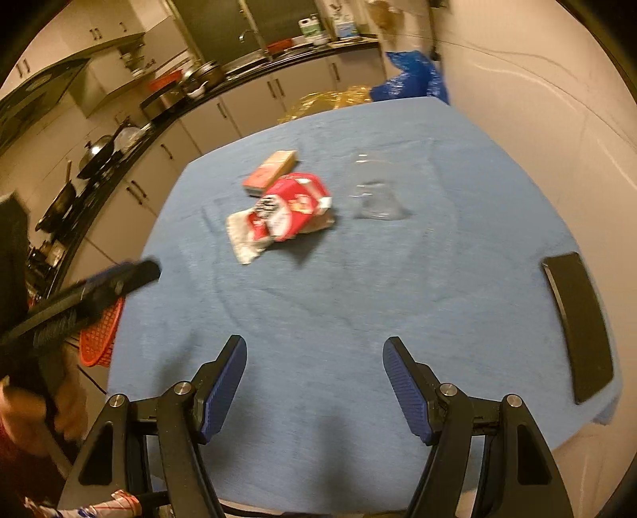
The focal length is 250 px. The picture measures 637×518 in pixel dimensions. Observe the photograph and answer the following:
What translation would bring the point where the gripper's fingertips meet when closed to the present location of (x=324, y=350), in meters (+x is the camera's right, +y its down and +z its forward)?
(0.009, 0.032, 0.086)

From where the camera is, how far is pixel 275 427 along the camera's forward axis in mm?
186

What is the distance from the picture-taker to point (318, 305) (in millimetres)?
242

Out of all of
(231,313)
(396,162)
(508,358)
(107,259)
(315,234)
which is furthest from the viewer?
(107,259)

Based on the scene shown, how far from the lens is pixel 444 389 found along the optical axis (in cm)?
7.0

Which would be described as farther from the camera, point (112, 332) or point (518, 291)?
point (112, 332)

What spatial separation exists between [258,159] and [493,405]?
514 mm

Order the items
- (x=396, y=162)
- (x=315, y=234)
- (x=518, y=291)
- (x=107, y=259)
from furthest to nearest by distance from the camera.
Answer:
(x=107, y=259) > (x=396, y=162) > (x=315, y=234) > (x=518, y=291)

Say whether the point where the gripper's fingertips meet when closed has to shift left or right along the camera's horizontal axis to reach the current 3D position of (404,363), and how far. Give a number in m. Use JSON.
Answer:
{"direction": "right", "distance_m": 0.036}

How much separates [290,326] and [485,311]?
0.191m

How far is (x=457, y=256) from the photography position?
22.5cm

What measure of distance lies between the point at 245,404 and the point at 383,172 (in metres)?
0.342

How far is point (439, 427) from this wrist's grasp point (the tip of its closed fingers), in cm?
8.3

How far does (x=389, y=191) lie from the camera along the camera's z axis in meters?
0.299

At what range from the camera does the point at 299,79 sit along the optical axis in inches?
46.04

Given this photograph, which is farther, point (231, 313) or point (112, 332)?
point (112, 332)

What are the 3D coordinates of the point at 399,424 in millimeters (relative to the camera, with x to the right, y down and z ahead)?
(69, 121, 162)

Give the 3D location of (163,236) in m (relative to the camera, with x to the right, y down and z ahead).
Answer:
(-0.293, -0.074, 0.408)

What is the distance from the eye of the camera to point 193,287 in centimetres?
30.8

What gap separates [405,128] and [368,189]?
0.204 m

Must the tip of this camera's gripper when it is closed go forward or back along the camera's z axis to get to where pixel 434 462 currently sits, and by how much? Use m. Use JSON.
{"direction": "back", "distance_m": 0.087}

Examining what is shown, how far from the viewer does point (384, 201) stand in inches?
11.52

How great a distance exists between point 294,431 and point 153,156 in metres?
1.535

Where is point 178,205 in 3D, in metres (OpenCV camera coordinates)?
(-0.294, -0.151, 0.458)

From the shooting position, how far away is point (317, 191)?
0.275 meters

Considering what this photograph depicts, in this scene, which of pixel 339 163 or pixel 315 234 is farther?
pixel 339 163

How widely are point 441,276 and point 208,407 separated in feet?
0.743
